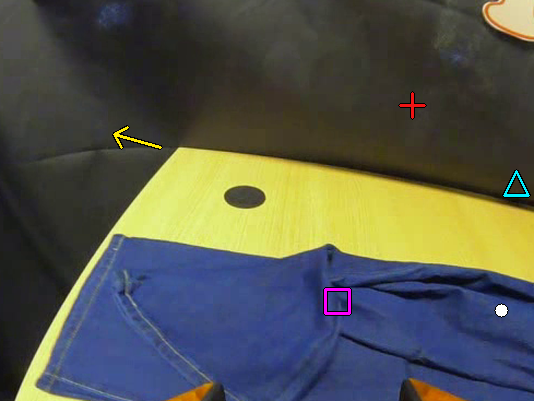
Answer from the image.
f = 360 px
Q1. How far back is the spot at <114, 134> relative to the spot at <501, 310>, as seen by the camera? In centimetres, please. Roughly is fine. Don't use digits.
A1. Twenty-nine centimetres

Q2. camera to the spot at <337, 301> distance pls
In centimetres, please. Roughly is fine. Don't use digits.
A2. Twenty-nine centimetres

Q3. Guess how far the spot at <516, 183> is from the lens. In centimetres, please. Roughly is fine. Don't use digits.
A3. Forty-nine centimetres

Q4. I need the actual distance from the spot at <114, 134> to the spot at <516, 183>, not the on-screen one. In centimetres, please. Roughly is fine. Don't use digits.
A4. Sixty-nine centimetres

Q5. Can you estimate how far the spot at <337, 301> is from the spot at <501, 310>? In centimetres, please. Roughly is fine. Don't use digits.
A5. Seventeen centimetres

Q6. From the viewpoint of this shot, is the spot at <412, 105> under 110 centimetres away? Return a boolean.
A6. True

